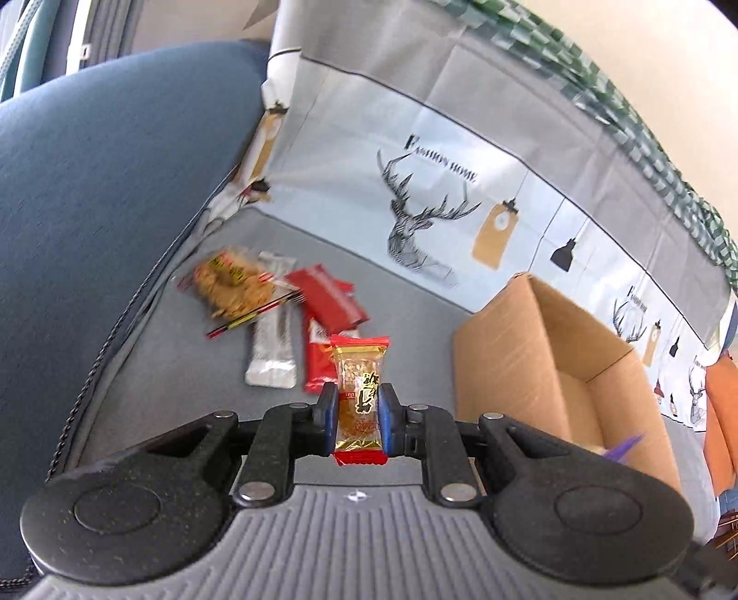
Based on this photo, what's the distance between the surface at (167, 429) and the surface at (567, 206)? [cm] The surface at (567, 206) lies at a distance from the surface at (167, 429) of about 69.5 cm.
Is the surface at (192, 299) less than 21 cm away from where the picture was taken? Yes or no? No
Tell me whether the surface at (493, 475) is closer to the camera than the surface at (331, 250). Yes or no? Yes
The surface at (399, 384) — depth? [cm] The camera's distance to the surface at (399, 384) comes out to 34.3 cm.
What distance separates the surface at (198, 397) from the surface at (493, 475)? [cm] A string stretched from the surface at (198, 397) to the surface at (493, 475) would measure 22.9 cm.
